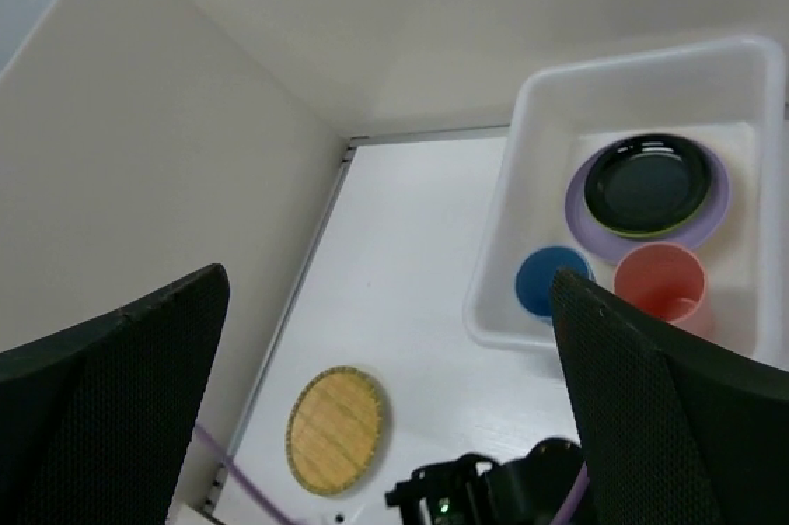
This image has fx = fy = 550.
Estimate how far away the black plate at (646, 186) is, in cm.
65.6
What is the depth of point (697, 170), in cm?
65.7
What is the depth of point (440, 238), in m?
0.880
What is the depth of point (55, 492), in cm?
7.7
